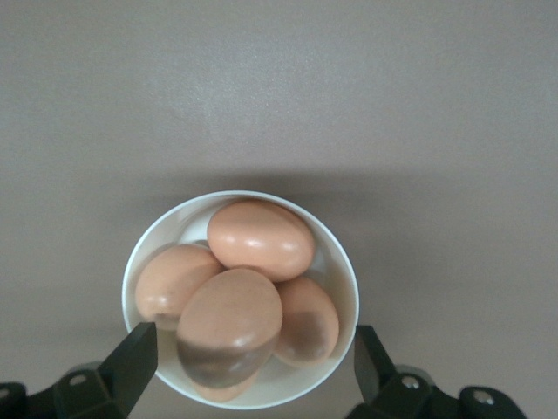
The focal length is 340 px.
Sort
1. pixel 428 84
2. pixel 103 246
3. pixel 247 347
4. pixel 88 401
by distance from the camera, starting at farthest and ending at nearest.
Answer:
1. pixel 103 246
2. pixel 428 84
3. pixel 247 347
4. pixel 88 401

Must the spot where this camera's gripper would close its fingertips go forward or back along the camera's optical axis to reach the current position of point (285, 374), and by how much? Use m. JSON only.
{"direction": "forward", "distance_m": 0.024}

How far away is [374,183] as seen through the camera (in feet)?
0.66

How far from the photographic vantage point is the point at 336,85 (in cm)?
18.9

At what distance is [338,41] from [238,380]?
0.18 m

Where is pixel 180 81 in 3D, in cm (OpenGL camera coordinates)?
(-5.7, 7.3, -19.0)

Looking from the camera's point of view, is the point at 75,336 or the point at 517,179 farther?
the point at 75,336

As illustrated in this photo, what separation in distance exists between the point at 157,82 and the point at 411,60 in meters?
0.14

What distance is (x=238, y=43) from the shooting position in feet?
0.61

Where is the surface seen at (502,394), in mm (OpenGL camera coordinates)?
(64, -53, -96)

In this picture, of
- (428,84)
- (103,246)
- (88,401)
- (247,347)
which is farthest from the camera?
(103,246)

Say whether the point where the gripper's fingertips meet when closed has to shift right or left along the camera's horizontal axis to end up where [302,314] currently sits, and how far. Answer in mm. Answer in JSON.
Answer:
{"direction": "right", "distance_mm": 22}

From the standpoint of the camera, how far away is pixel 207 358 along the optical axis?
13.5 centimetres

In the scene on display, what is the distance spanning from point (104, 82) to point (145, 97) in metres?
0.02

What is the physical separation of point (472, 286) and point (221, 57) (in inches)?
8.09

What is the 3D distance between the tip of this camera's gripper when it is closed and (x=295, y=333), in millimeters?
19

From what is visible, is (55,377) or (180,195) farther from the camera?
(55,377)

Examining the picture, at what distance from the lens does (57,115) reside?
19.4 cm

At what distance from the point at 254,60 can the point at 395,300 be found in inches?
6.63

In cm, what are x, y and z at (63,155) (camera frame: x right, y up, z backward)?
(-13.0, 3.3, -19.9)

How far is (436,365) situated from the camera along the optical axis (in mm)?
223

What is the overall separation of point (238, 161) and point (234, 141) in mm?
12

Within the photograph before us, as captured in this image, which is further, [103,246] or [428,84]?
[103,246]

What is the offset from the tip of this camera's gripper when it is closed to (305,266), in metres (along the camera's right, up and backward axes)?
(0.023, 0.031, -0.012)

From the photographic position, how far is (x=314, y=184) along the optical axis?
201 millimetres

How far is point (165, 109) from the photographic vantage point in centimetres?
19.3

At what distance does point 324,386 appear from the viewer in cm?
22.8
